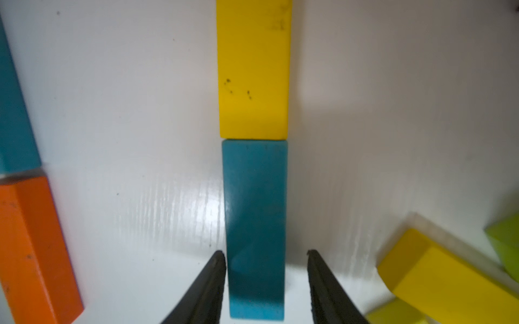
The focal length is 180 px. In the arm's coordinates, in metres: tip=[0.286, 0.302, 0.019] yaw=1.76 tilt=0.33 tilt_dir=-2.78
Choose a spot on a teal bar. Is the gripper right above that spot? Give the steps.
Teal bar: at (256, 196)
Spot straight below the gripper: (263, 262)
Gap right in the image ≈ -0.004 m
Gap up in the image ≈ 0.035 m
Image right, in the arm's axes = (cos(yaw), sin(yaw)) = (cos(1.76), sin(1.76)) = (-0.188, 0.982)
Image up, in the arm's axes = (-sin(yaw), cos(yaw)) = (-0.982, -0.188)
Move = gap right · image right + gap up · image up = -0.004 · (-0.188, 0.982) + 0.035 · (-0.982, -0.188) = (-0.034, -0.011) m
New position = tip + move = (0.286, 0.302) + (-0.034, -0.011) = (0.252, 0.291) m
Distance to move = √((-0.034)² + (-0.011)²) = 0.036 m
Lined up (within 0.02 m)? 0.036 ≥ 0.02, so no
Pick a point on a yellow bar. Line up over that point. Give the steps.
Yellow bar: at (252, 70)
Spot straight below the gripper: (263, 262)
Gap right in the image ≈ -0.006 m
Gap up in the image ≈ 0.087 m
Image right, in the arm's axes = (cos(yaw), sin(yaw)) = (cos(1.76), sin(1.76)) = (-0.188, 0.982)
Image up, in the arm's axes = (-sin(yaw), cos(yaw)) = (-0.982, -0.188)
Move = gap right · image right + gap up · image up = -0.006 · (-0.188, 0.982) + 0.087 · (-0.982, -0.188) = (-0.084, -0.022) m
New position = tip + move = (0.286, 0.302) + (-0.084, -0.022) = (0.202, 0.280) m
Distance to move = √((-0.084)² + (-0.022)²) = 0.087 m
Lined up before the move (within 0.02 m)? 0.087 ≥ 0.02, so no
